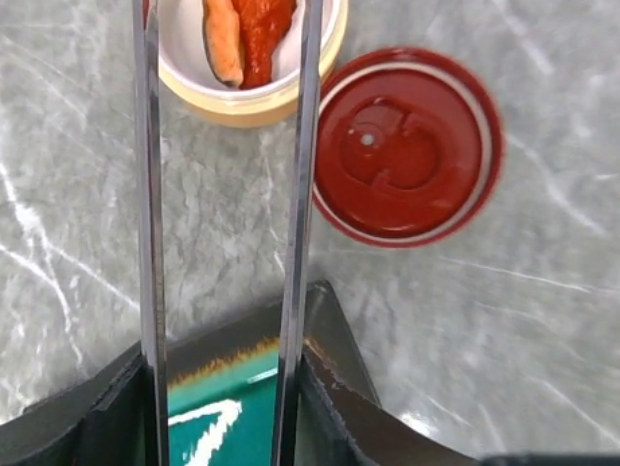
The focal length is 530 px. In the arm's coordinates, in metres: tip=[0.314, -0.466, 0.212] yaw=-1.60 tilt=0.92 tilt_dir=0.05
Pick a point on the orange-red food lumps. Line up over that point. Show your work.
Orange-red food lumps: pixel (261, 8)
Going straight down, the gripper lands at: (265, 330)
Offset right in the picture ≈ -0.003 m
Offset up in the picture ≈ 0.180 m
Picture right, in the arm's axes = (cos(yaw), sin(yaw)) = (cos(-1.60), sin(-1.60)) = (-0.029, -1.000)
Picture up, in the arm's axes = (-sin(yaw), cos(yaw)) = (1.000, -0.029)
Move = offset right * picture right + offset up * picture up = -0.003 * (-0.029, -1.000) + 0.180 * (1.000, -0.029) = (0.180, -0.002) m
Goal = tip + move = (0.314, -0.466) + (0.180, -0.002) = (0.494, -0.468) m
Distance to move = sqrt(0.180^2 + (-0.002)^2) = 0.180 m
Already lined up (within 0.02 m)? 0.180 >= 0.02, so no
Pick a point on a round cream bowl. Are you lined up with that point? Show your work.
Round cream bowl: pixel (248, 104)
Going straight down, the gripper lands at: (265, 330)
Offset right in the picture ≈ -0.010 m
Offset up in the picture ≈ 0.123 m
Picture right, in the arm's axes = (cos(yaw), sin(yaw)) = (cos(-1.60), sin(-1.60)) = (-0.029, -1.000)
Picture up, in the arm's axes = (-sin(yaw), cos(yaw)) = (1.000, -0.029)
Move = offset right * picture right + offset up * picture up = -0.010 * (-0.029, -1.000) + 0.123 * (1.000, -0.029) = (0.123, 0.006) m
Goal = tip + move = (0.314, -0.466) + (0.123, 0.006) = (0.437, -0.460) m
Distance to move = sqrt(0.123^2 + 0.006^2) = 0.123 m
Lined up (within 0.02 m)? 0.123 >= 0.02, so no
